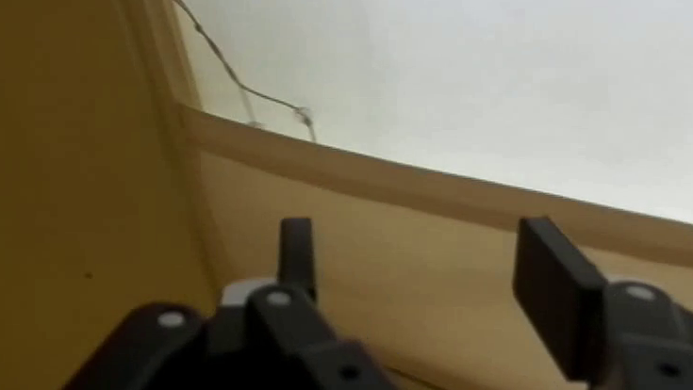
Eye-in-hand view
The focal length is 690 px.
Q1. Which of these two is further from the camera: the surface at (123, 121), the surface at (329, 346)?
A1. The surface at (123, 121)

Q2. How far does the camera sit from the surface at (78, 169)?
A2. 53.8 cm

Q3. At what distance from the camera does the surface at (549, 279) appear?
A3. 15.1 cm

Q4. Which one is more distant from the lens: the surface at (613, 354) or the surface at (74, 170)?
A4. The surface at (74, 170)

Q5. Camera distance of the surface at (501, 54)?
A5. 32.8 cm

